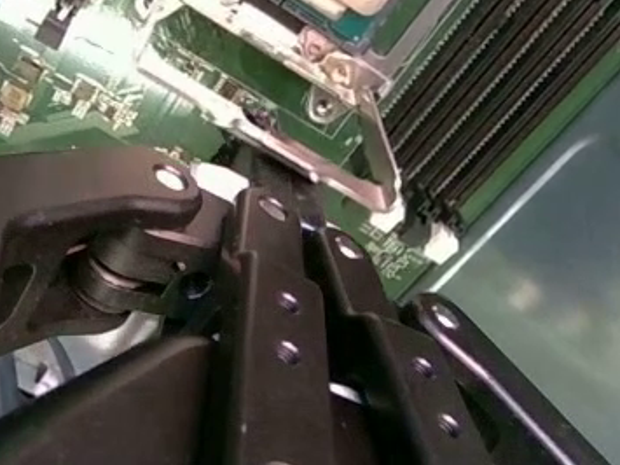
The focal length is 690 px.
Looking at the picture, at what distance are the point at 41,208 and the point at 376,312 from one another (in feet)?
0.188

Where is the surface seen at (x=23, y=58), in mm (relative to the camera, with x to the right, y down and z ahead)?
(-80, -49, 184)

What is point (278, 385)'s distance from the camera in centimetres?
8.0

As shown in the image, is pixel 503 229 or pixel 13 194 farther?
pixel 503 229

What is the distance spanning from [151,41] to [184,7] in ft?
0.043

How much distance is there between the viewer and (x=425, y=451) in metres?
0.084

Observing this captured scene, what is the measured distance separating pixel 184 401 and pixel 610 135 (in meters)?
0.160

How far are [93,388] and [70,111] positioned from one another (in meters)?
0.138

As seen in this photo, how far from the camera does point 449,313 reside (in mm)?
132

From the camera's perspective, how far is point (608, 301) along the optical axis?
0.572ft

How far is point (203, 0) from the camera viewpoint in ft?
0.581

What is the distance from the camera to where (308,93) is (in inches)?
7.83

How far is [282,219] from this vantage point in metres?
0.130

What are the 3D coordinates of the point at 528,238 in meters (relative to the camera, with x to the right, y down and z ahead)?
(0.061, 0.002, 0.208)

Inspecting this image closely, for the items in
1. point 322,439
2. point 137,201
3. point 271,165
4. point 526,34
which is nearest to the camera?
point 322,439

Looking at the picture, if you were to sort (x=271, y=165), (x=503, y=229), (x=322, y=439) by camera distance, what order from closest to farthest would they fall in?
(x=322, y=439)
(x=271, y=165)
(x=503, y=229)

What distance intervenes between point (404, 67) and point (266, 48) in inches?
1.54

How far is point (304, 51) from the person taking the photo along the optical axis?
0.615 feet

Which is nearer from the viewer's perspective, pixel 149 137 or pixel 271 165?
pixel 271 165

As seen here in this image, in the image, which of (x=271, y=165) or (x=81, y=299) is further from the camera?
(x=271, y=165)

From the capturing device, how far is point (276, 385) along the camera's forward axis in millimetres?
80

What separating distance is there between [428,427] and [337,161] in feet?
0.430

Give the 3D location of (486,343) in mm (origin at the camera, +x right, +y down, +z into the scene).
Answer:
(31, 19, 128)
